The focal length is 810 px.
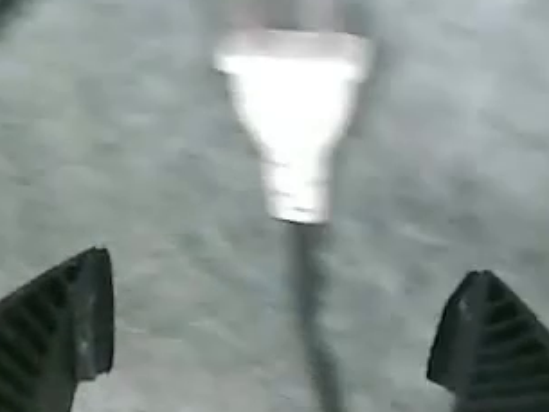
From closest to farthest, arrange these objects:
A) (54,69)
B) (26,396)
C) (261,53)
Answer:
(26,396) → (261,53) → (54,69)

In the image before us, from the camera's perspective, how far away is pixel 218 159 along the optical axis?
0.174 metres

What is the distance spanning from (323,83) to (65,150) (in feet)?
0.215

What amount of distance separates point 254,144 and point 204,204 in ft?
0.066

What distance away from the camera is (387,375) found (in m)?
0.197

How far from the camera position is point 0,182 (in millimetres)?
190

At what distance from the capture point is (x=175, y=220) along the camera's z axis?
186 mm

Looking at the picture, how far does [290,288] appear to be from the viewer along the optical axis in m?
0.189

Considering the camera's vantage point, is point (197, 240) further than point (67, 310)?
Yes

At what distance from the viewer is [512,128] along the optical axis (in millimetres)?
157

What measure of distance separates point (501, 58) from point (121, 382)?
13.0 centimetres

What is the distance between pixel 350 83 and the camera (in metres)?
0.151

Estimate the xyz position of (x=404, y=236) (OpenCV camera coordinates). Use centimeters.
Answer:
(2.7, 0.6, 17.5)

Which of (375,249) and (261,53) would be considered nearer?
(261,53)

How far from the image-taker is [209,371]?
8.26 inches

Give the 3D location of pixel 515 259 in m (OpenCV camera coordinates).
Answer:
(0.048, 0.011, 0.173)
